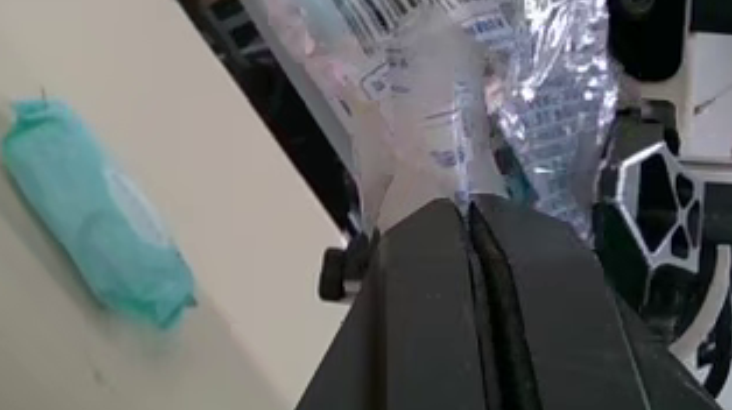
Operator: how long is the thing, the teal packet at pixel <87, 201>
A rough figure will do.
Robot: Around 4 in
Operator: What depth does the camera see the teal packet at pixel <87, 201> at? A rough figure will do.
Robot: Around 13 in
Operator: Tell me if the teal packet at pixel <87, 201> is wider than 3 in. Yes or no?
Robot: No
